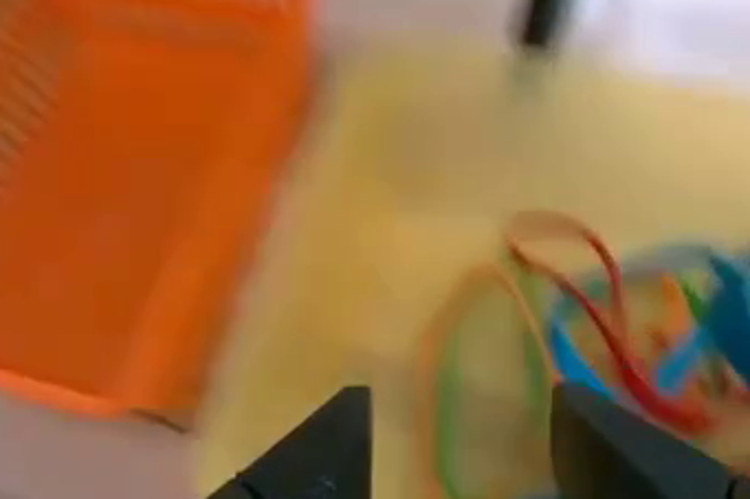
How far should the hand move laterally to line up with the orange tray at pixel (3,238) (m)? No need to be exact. left: 0.14 meters
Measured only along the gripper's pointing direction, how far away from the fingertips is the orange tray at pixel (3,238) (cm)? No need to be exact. 13 centimeters
